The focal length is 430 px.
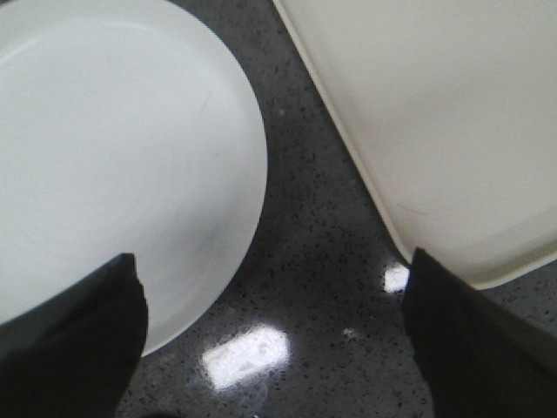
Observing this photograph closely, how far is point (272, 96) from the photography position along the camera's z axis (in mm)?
219

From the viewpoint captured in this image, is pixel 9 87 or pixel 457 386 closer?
pixel 457 386

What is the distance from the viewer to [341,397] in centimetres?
19.4

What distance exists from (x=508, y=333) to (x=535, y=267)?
5.28 inches

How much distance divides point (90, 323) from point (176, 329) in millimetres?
112

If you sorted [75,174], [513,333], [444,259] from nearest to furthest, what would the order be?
1. [513,333]
2. [444,259]
3. [75,174]

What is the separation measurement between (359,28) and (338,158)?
0.222 ft

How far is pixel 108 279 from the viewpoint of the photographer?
0.089 meters

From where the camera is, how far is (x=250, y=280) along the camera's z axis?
0.205 meters

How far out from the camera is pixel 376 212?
20.5cm

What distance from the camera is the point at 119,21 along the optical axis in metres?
0.222

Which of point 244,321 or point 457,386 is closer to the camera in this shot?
point 457,386

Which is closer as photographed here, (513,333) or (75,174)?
(513,333)

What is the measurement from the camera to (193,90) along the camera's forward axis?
0.219 m

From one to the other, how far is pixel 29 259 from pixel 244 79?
138 millimetres

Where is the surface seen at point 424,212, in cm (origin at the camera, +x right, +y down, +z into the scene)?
(6.8, 1.1, 20.1)

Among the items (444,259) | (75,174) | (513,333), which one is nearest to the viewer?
(513,333)

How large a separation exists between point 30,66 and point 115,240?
105mm

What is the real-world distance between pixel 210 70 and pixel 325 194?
8.5 cm

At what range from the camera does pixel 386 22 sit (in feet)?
0.712

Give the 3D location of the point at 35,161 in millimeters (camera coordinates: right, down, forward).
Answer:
(-125, -14, 221)

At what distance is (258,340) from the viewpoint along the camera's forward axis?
0.657 ft

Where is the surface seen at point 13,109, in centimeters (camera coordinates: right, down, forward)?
(-14.0, -4.2, 22.6)
